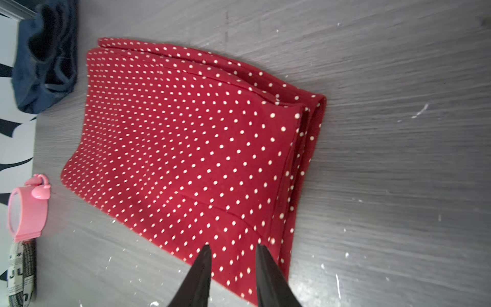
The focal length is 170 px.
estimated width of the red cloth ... 0.22 m.
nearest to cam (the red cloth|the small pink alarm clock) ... The red cloth.
